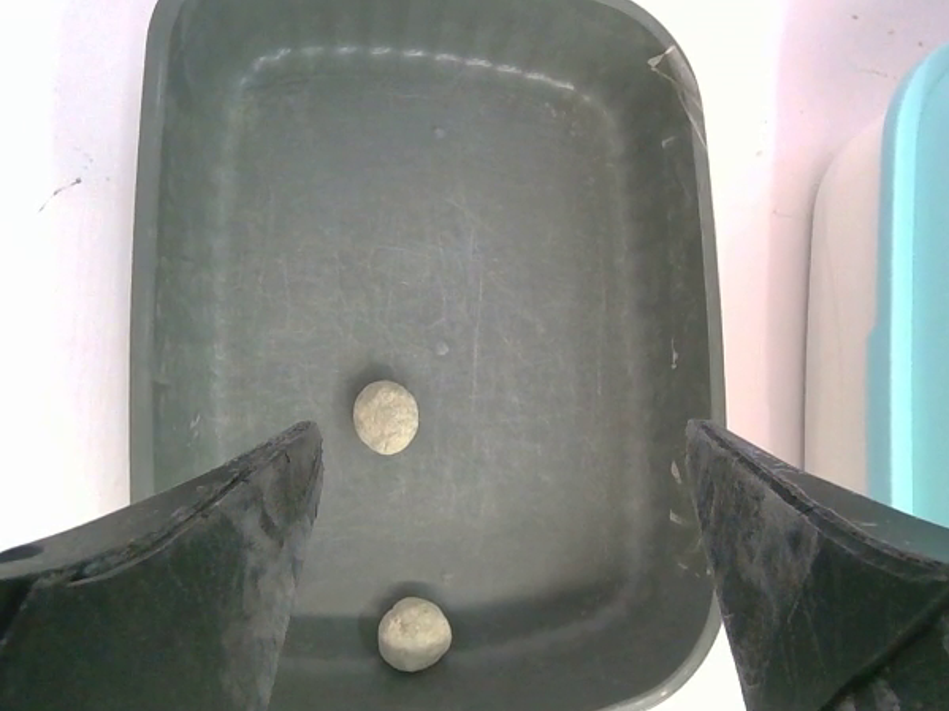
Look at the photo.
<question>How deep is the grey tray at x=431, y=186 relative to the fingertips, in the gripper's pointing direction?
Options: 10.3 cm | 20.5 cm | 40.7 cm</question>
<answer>20.5 cm</answer>
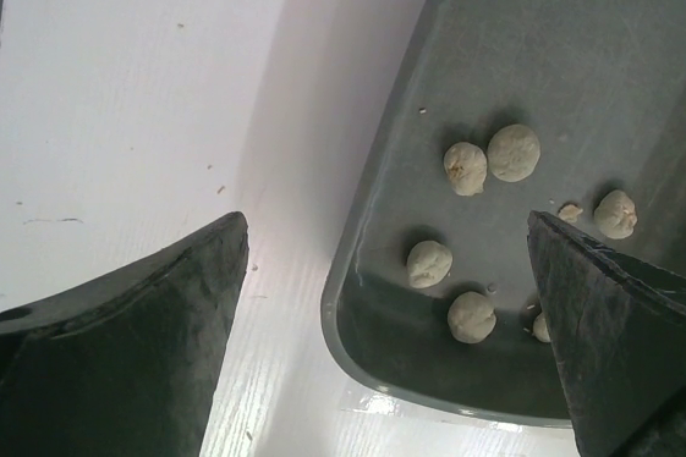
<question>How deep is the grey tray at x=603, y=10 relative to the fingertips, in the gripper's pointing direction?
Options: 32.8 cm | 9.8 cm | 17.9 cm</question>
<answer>17.9 cm</answer>
